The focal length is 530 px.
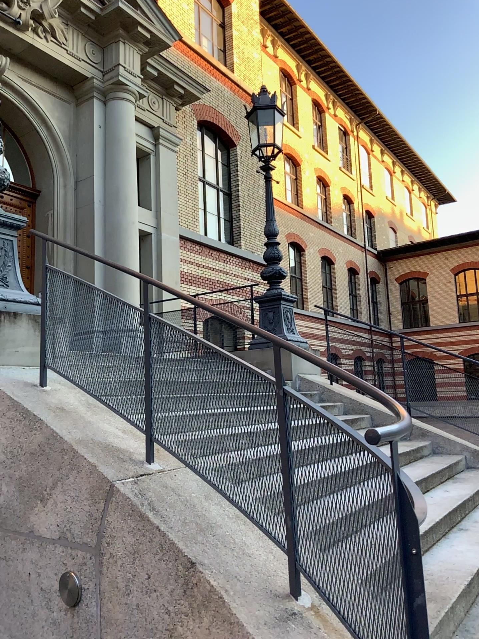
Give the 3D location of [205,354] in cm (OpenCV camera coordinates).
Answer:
(-16, 17, 255)

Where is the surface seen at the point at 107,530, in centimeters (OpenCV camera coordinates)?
(-62, 98, 249)

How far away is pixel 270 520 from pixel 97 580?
951 millimetres

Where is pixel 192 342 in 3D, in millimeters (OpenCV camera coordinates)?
(-232, 111, 2626)

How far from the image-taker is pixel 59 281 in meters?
3.43

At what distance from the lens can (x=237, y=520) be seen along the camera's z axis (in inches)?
93.8

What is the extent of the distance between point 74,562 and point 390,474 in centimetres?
197

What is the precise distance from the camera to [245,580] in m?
2.03

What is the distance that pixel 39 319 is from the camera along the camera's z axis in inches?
135

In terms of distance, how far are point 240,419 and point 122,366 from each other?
94 centimetres

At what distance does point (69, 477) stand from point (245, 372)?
3.71 ft

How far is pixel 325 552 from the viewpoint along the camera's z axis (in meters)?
1.91

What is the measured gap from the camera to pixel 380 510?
5.38ft

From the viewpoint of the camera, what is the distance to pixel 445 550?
10.8ft

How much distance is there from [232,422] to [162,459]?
61cm

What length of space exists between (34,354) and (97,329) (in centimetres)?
75

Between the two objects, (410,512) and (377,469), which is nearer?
(410,512)

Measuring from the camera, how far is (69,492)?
2.72 meters

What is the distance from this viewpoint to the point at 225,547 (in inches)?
86.3
